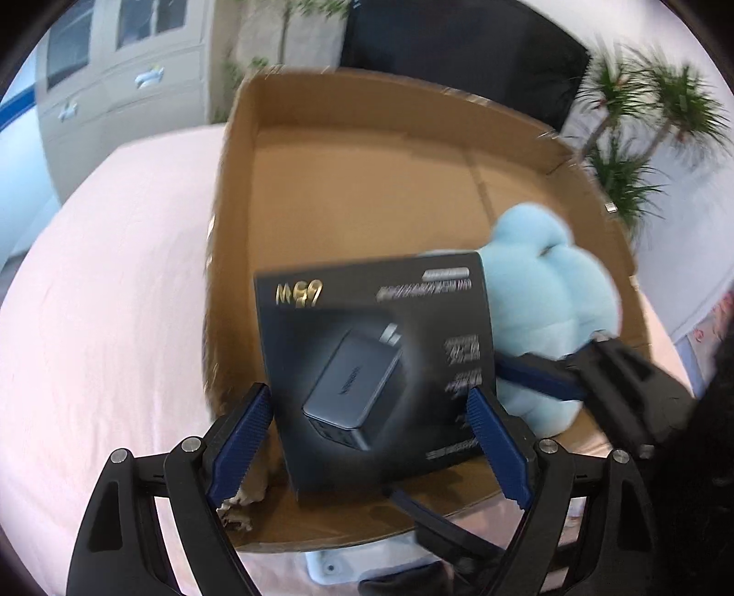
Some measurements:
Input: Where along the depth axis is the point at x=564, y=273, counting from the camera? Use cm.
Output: 17.9 cm
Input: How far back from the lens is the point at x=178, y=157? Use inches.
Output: 16.1 in
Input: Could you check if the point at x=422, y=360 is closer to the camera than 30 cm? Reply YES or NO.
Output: YES
